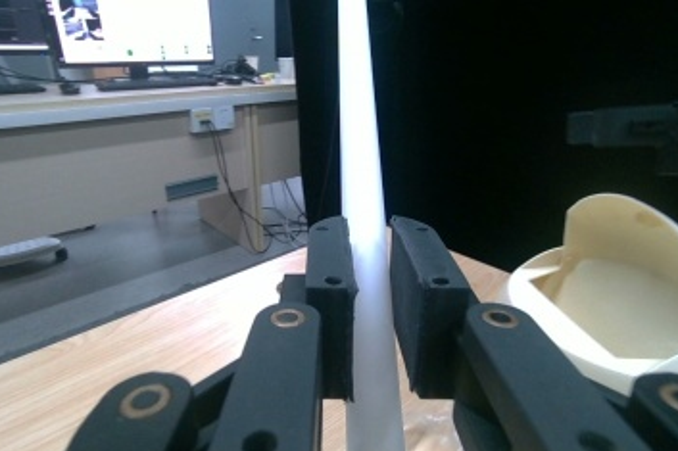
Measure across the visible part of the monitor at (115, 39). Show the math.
Physical size: about 59.7 cm
Opposite edges: (48, 39), (210, 39)
Size in pixels = 210 - 48 = 162 px
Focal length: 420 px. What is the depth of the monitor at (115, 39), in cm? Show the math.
Distance from the camera = focal length * physical size / size in pixels = 420 * 59.7 / 162 = 154.8 cm
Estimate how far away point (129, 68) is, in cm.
165.9
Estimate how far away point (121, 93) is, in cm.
140.8
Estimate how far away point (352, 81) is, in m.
0.169
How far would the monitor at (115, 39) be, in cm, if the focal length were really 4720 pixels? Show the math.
Distance from the camera = focal length * physical size / size in pixels = 4720 * 59.7 / 162 = 1739.4 cm
